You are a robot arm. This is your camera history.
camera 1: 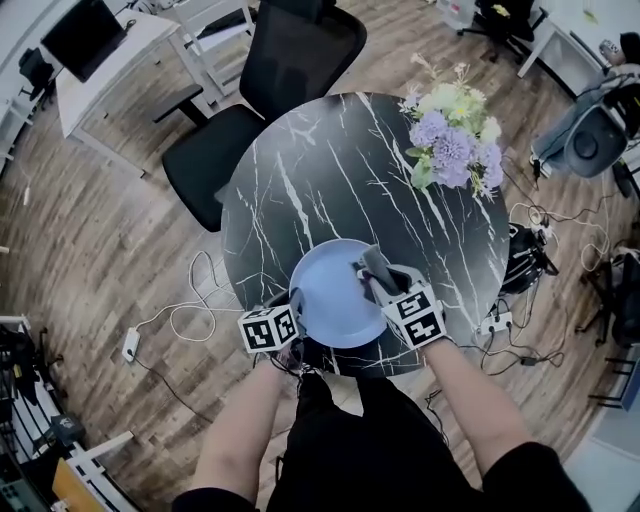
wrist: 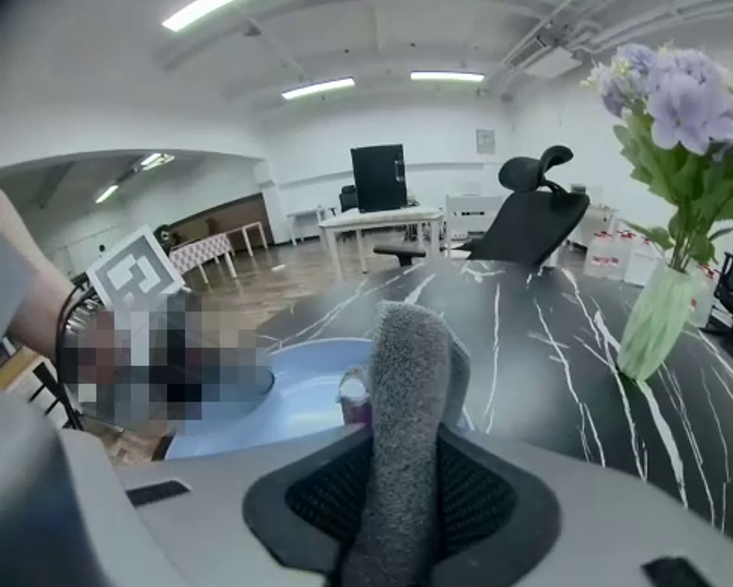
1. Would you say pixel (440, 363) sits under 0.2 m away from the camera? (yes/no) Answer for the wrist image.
Yes
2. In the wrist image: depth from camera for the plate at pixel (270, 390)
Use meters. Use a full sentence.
The depth of the plate at pixel (270, 390) is 0.229 m.
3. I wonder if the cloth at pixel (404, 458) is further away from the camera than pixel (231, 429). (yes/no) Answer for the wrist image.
No
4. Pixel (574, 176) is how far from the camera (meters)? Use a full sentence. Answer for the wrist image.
The distance between the lens and pixel (574, 176) is 2.373 m.
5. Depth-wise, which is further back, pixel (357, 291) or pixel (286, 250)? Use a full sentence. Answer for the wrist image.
Measured from the camera, the farther of pixel (357, 291) and pixel (286, 250) is pixel (286, 250).
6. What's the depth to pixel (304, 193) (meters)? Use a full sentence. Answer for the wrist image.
Seen from the camera, pixel (304, 193) lies at a depth of 5.116 m.
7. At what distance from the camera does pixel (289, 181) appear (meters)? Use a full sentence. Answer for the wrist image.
Pixel (289, 181) lies at roughly 5.005 m from the camera.
